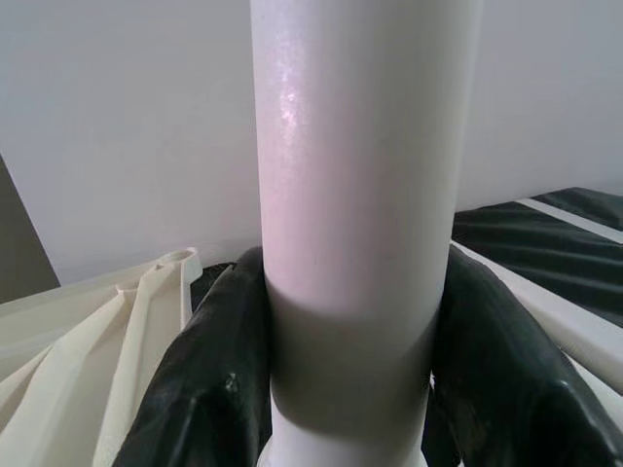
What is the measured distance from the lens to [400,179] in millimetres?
60

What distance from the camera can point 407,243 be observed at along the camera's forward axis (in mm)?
63

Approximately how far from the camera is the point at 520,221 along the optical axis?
0.58 m

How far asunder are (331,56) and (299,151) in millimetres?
15

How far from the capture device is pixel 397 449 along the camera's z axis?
78 mm

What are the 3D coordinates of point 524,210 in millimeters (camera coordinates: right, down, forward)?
(327, -25, 600)

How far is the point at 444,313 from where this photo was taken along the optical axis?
0.236ft

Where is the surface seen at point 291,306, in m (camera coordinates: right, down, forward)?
(-0.004, 0.014, 0.069)

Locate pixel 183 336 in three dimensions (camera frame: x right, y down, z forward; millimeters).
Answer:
(-20, 17, 62)

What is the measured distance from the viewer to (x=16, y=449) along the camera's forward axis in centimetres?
30.8

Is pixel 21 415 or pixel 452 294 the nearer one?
pixel 452 294

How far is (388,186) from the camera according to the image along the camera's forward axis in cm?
6.0

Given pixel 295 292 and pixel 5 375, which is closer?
pixel 295 292

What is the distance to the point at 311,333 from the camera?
0.07 metres

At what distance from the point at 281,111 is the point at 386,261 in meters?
0.03

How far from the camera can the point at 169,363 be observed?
0.198 ft

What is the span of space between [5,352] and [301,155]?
591 mm

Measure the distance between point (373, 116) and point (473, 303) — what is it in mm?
35

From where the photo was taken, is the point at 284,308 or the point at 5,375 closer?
the point at 284,308

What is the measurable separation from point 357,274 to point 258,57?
0.04m
